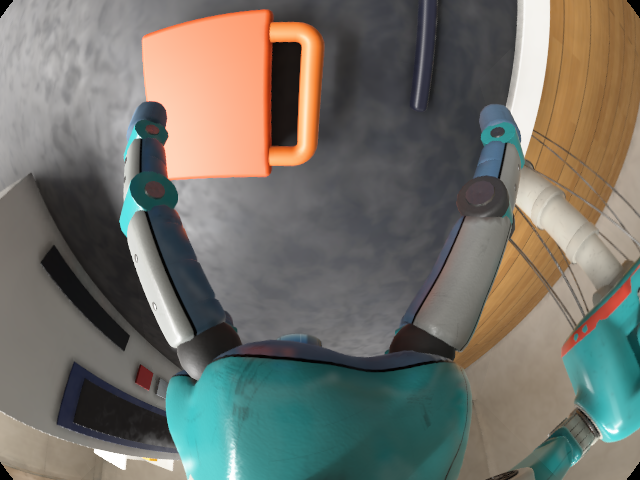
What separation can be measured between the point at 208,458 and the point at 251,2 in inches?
10.11

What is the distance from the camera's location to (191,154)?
6.70 inches

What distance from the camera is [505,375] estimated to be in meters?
2.853

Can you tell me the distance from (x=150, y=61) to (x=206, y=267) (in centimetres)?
27.6

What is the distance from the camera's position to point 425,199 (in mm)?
258

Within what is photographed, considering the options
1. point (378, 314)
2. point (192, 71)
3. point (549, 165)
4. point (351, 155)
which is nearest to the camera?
point (192, 71)

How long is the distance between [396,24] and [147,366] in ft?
2.872

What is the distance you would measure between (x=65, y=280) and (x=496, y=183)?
58.4 centimetres

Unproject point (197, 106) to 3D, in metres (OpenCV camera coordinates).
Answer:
(-0.095, -0.104, 0.145)

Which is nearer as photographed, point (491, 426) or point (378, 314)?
point (378, 314)

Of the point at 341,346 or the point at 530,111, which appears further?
the point at 341,346

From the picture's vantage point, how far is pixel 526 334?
8.515 feet

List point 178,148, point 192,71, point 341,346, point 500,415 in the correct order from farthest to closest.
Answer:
point 500,415 → point 341,346 → point 178,148 → point 192,71

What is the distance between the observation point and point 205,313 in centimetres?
4.4

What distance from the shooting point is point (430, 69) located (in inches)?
5.94

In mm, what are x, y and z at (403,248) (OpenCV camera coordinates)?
(115, 12, 309)

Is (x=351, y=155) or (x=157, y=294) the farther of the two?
(x=351, y=155)

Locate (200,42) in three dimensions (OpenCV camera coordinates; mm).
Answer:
(-87, -143, 111)

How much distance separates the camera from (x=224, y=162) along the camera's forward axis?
0.586 ft

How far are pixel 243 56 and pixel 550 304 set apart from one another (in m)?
4.202

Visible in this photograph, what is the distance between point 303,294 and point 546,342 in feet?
13.662

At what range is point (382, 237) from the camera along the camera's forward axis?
29.4 centimetres

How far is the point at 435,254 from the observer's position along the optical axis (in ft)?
1.051
